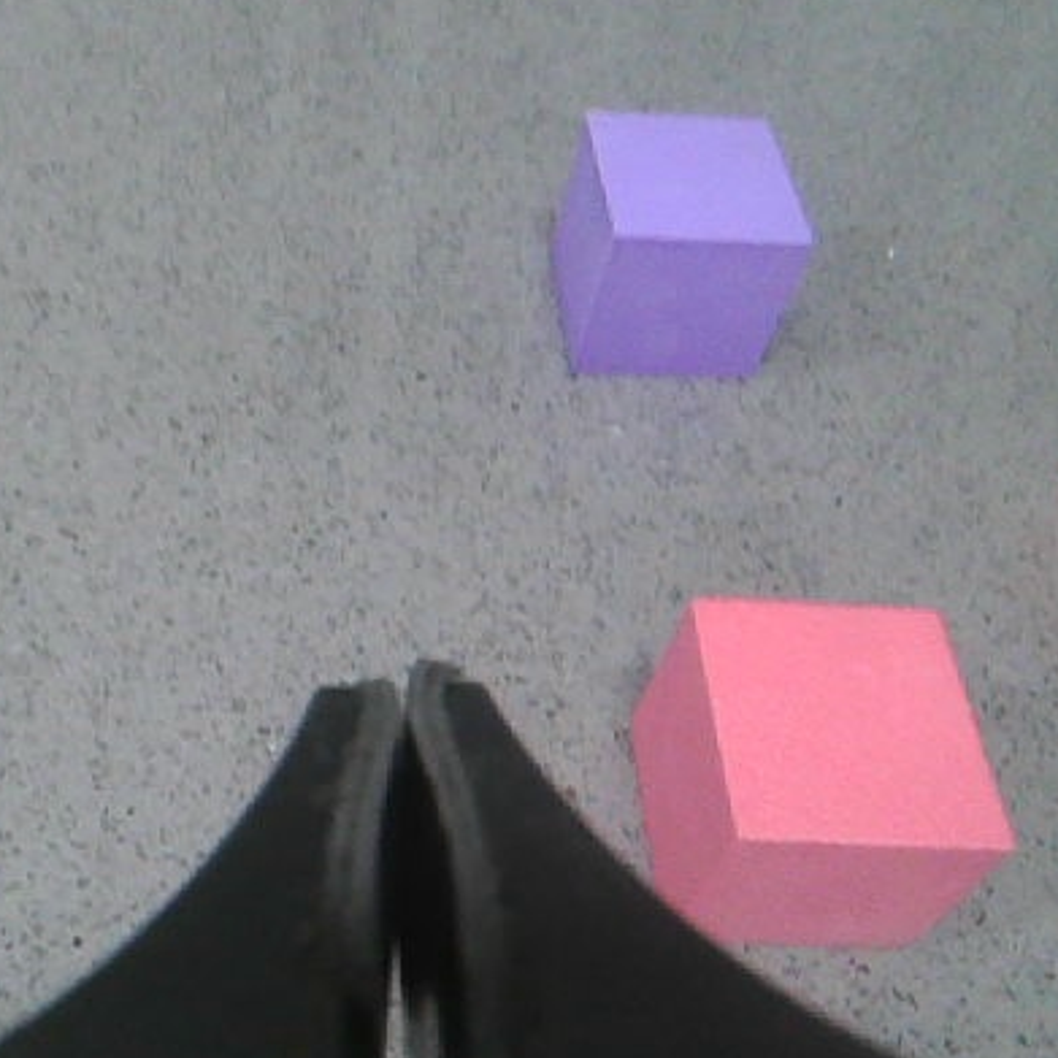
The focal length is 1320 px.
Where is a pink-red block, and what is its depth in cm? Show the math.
Position in the image: (818, 783)
Opposite edges: (641, 768), (995, 778)
Size in the image = √((995 − 641)² + (778 − 768)²) = 354 px
Physical size ≈ 8.2 cm
Depth = focal length × physical size ÷ size in the image = 1320 × 8.2 ÷ 354 = 30.6 cm
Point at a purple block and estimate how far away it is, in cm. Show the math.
Position in the image: (680, 253)
Opposite edges: (680, 371), (686, 117)
Size in the image = √((686 − 680)² + (371 − 117)²) = 254 px
Physical size ≈ 8.1 cm
Depth = focal length × physical size ÷ size in the image = 1320 × 8.1 ÷ 254 = 42.1 cm
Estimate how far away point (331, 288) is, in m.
0.446
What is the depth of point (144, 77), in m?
0.510
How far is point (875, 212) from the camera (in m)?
0.502
